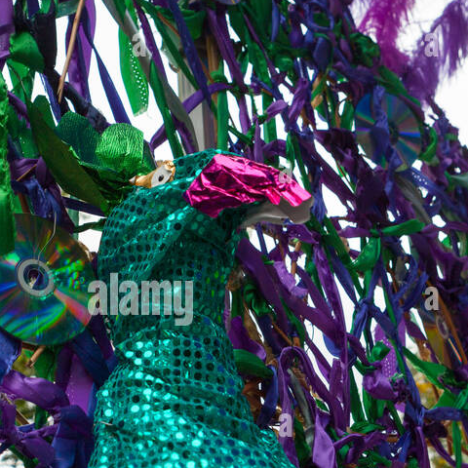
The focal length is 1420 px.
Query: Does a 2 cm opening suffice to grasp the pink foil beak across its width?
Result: no
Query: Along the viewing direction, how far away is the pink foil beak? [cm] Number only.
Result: 99.7
